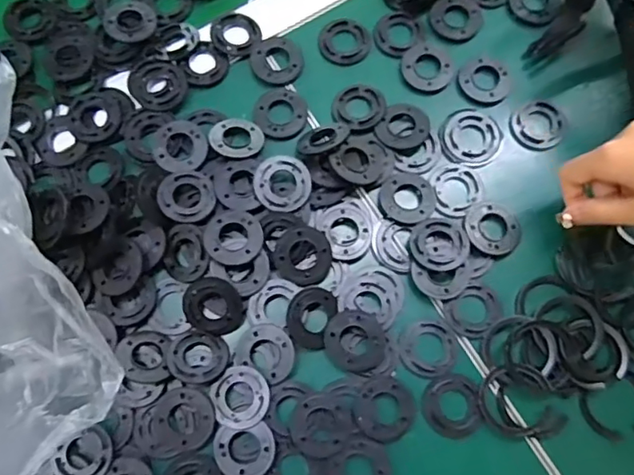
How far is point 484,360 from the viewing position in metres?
0.404

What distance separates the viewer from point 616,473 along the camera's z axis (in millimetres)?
391

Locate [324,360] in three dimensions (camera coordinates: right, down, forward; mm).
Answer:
(5, 95, 409)

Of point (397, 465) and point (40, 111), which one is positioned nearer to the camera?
point (397, 465)

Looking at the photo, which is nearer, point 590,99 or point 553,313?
point 553,313

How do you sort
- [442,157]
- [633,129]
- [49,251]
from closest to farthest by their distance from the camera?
1. [633,129]
2. [49,251]
3. [442,157]

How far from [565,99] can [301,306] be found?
0.303 metres

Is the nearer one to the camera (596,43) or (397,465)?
(397,465)

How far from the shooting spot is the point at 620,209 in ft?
1.204

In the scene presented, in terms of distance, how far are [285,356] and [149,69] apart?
0.267 meters

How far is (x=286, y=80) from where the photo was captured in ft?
1.517

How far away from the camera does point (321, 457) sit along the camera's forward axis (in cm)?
37.5

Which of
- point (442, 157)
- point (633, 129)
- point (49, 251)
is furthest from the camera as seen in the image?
point (442, 157)

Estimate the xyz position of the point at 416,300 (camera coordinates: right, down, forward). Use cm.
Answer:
(7.8, 5.0, 42.0)

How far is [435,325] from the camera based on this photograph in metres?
0.408

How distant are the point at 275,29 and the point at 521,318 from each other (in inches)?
12.51

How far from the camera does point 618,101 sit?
0.460 m

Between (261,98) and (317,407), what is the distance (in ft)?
0.837

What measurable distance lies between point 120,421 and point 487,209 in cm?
32.2

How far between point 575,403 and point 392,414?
13.4 cm

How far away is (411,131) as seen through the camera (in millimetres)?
447

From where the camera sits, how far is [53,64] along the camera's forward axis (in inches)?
18.19

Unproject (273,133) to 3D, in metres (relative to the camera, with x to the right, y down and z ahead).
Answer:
(-0.037, -0.086, 0.449)
